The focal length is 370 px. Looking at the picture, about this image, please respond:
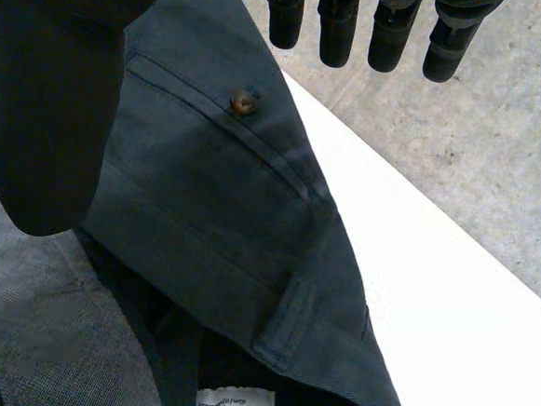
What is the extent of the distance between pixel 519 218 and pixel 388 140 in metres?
0.23

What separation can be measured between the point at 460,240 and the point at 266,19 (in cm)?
52.5

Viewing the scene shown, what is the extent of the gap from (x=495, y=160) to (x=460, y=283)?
0.25m

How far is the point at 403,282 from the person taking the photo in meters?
0.34

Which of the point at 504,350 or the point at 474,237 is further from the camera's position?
the point at 474,237

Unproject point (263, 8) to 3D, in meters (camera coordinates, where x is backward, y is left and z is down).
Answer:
(-0.697, 0.014, -0.375)

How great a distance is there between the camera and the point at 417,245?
0.42 meters

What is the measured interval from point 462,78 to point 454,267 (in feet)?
0.98

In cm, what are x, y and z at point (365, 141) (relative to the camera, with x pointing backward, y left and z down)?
(-65.1, -16.9, -11.0)

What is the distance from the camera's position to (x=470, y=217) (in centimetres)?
59.0

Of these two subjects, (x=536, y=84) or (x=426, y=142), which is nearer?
(x=536, y=84)

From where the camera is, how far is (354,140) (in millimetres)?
620

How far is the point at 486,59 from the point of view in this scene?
0.53m

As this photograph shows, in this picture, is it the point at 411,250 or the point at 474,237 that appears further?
the point at 474,237

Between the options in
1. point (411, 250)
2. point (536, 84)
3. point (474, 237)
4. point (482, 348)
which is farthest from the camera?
point (474, 237)

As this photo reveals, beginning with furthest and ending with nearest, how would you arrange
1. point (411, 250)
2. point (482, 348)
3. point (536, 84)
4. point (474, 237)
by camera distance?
point (474, 237)
point (536, 84)
point (411, 250)
point (482, 348)

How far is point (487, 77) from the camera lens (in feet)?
1.76

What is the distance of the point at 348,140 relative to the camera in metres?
0.60

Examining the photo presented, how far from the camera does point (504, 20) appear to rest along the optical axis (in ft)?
1.68

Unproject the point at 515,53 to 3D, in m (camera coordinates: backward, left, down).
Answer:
(-0.514, -0.349, -0.213)

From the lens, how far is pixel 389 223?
1.392ft

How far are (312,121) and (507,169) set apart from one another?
0.30m

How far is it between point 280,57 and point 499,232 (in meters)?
0.49
